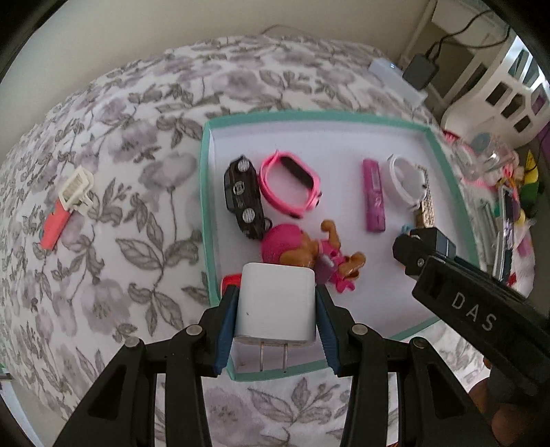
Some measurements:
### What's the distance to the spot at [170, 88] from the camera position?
roughly 22.9 centimeters

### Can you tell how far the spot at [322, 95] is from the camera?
roughly 24.1 centimeters

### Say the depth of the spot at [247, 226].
roughly 15.5 centimeters

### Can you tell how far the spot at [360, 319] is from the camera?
roughly 17.2 centimeters

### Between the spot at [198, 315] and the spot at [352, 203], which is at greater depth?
the spot at [352, 203]

